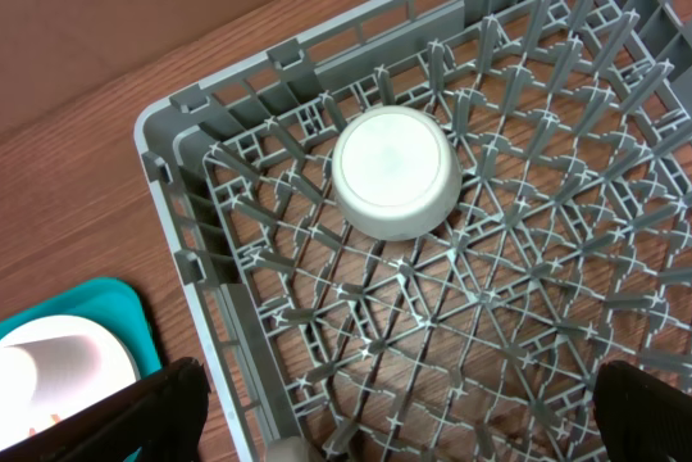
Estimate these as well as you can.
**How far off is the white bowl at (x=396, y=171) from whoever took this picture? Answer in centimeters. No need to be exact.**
About 33 cm

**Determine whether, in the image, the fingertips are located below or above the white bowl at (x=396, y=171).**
Below

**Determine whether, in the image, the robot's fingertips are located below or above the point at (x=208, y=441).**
Above

